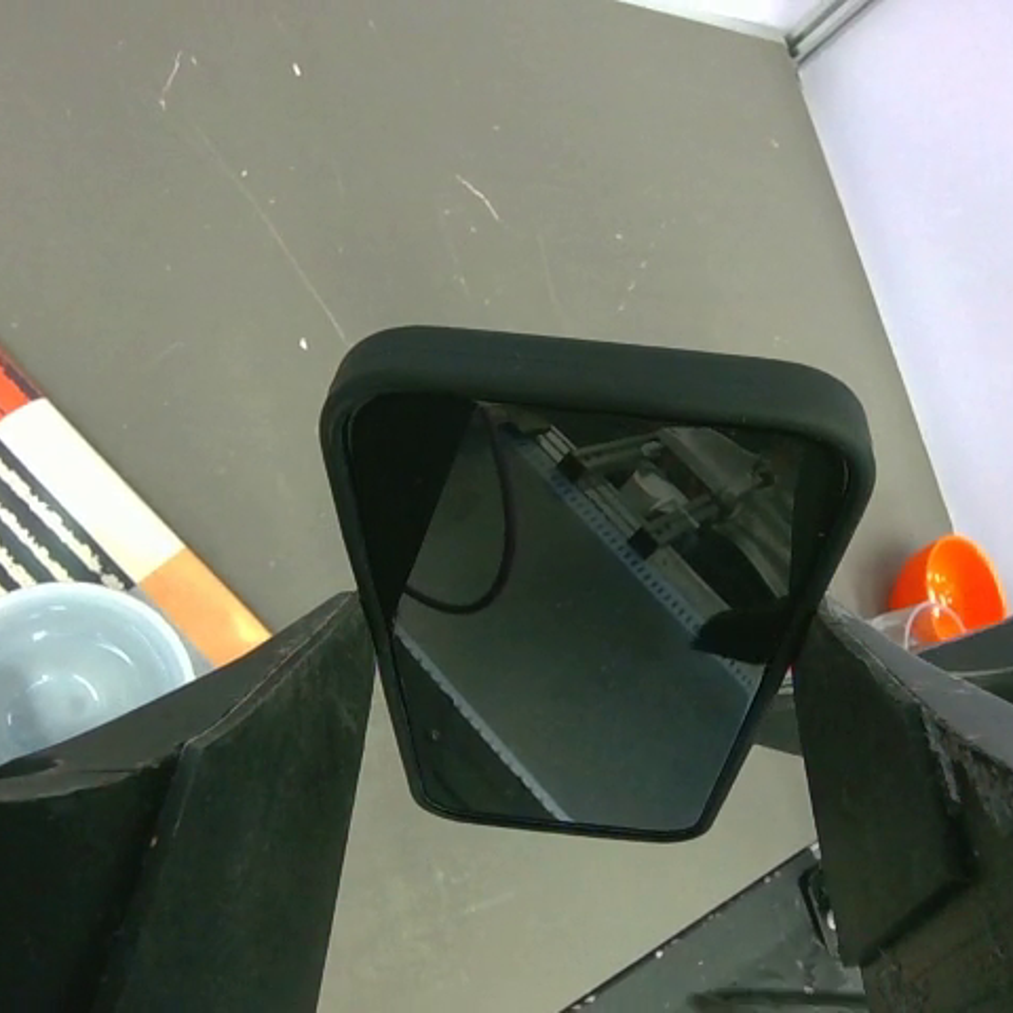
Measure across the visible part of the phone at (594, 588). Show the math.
Actual size ≈ 7.4 cm
Endpoints: (351, 564), (815, 610)
Size in the image = √((815 - 351)² + (610 - 564)²) = 466 px
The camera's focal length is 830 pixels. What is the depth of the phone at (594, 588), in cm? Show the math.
Distance from the camera = focal length × actual size / size in the image = 830 × 7.4 / 466 = 13.2 cm
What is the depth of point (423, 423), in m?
0.109
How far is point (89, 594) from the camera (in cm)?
29.5
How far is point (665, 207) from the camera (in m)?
0.680
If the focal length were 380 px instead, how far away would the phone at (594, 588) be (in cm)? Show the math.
Distance from the camera = focal length × actual size / size in the image = 380 × 7.4 / 466 = 6.0 cm
